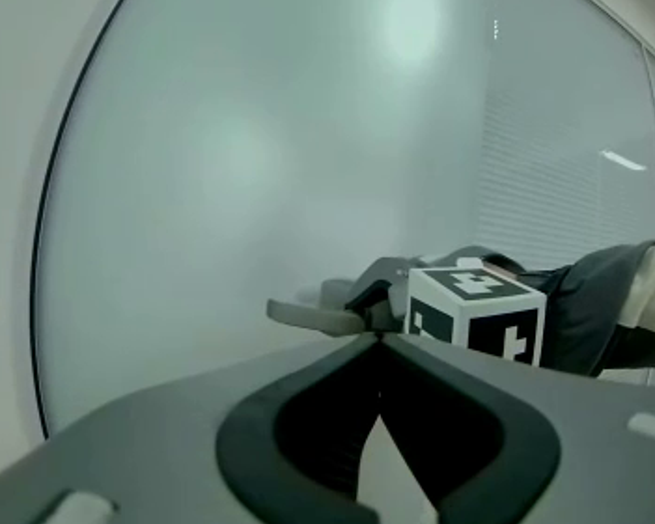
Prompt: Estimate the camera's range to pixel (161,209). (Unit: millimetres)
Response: Estimated at 566 millimetres.

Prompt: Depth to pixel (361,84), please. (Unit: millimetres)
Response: The camera is 566 millimetres from pixel (361,84).

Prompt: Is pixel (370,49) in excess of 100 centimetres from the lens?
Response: no

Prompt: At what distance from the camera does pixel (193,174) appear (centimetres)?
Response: I'd say 56.3 centimetres.

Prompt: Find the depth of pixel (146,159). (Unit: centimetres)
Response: Estimated at 54.8 centimetres.

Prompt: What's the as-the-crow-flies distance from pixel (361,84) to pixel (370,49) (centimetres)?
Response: About 10.8 centimetres, straight-line.

